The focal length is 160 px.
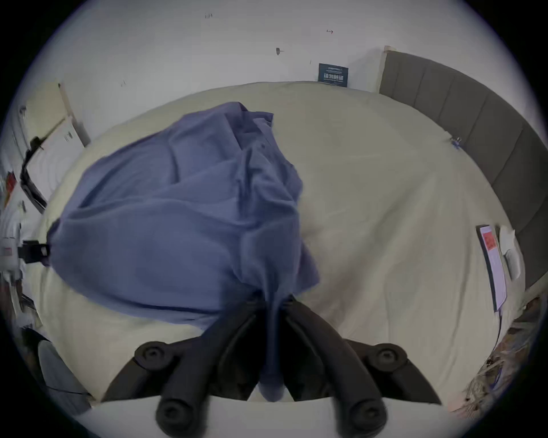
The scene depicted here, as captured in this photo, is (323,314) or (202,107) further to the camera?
(202,107)

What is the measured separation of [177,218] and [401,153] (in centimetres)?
35.3

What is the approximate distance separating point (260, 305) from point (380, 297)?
0.344 ft

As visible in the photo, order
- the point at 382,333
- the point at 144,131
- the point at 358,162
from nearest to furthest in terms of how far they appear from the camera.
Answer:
the point at 382,333, the point at 358,162, the point at 144,131

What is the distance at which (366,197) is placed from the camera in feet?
0.544

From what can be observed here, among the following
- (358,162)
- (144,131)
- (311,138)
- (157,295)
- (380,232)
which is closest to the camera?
(157,295)

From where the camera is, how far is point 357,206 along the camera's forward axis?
15.9 cm

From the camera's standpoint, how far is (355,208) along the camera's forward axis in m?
0.158

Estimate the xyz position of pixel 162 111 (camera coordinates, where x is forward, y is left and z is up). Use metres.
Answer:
(0.504, 0.499, 0.485)

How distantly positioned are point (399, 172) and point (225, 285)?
0.877 ft

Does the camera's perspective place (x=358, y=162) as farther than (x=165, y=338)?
Yes

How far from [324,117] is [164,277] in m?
0.380

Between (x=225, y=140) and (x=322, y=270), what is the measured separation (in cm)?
20.5

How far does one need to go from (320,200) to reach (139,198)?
0.753ft

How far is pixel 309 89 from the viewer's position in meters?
0.479

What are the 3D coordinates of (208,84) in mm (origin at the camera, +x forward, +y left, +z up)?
(647, 365, 747)

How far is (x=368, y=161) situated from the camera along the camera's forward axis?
7.88 inches

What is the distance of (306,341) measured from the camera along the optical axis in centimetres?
5.5

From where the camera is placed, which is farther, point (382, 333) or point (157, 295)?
point (157, 295)

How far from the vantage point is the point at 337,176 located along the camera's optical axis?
184 millimetres

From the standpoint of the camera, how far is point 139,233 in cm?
14.4

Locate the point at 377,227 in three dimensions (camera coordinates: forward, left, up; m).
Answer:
(0.145, -0.105, -0.008)

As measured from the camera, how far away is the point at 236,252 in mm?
133
